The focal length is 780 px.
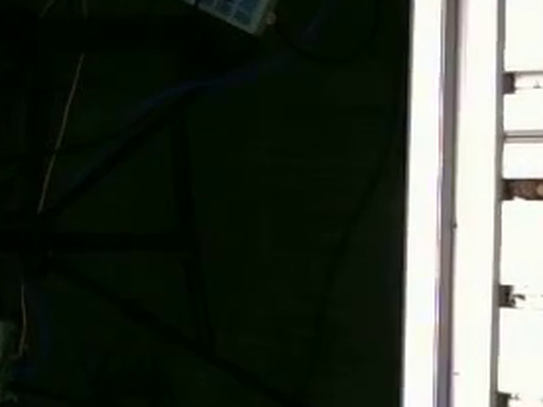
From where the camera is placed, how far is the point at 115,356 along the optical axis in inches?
47.89

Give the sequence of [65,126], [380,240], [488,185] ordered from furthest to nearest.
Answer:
[65,126]
[380,240]
[488,185]

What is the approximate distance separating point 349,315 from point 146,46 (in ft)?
1.711

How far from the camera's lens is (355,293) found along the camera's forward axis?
1.026m

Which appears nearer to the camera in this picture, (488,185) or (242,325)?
(488,185)

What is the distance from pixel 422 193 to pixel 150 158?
0.960 meters

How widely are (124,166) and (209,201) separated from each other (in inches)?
6.49

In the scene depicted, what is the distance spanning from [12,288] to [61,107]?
0.305m

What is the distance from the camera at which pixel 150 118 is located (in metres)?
1.211

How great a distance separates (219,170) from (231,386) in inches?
12.08

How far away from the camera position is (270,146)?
110.3cm

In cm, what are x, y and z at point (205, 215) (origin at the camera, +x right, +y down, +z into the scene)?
(-9.2, 1.7, 114.8)

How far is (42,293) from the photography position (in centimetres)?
129.4

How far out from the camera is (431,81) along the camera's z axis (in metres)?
0.276

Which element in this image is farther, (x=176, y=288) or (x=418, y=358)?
(x=176, y=288)

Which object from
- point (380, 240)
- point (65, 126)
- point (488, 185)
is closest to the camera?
point (488, 185)

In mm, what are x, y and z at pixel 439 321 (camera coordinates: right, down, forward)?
(59, 42, 269)

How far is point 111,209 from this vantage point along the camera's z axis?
1.234 metres

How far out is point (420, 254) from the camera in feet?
0.900

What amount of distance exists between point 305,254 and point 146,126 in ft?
1.093

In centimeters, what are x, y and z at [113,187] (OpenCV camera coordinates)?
(-23.7, -2.3, 123.5)

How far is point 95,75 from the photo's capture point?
1.269m

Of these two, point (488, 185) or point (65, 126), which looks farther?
point (65, 126)
